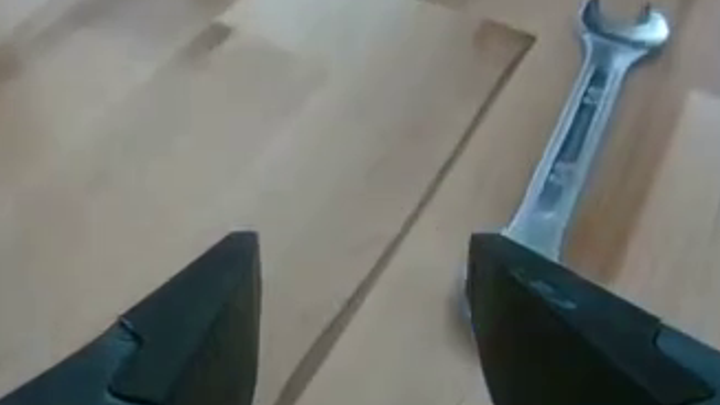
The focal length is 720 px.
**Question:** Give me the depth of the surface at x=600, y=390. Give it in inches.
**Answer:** 2.8 in

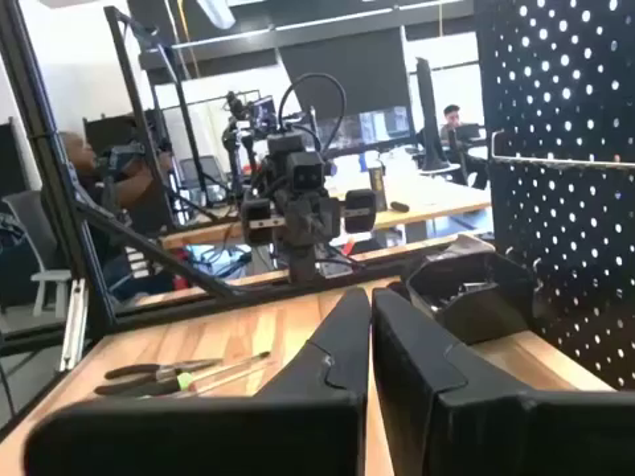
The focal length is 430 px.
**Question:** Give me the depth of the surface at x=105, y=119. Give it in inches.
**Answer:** 170.1 in

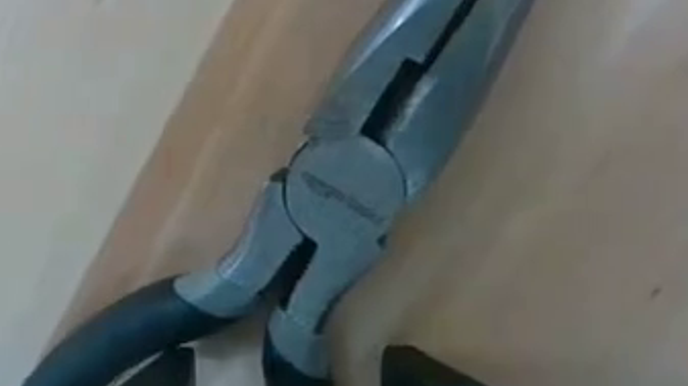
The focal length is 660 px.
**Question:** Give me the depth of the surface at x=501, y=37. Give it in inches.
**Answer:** 3.0 in

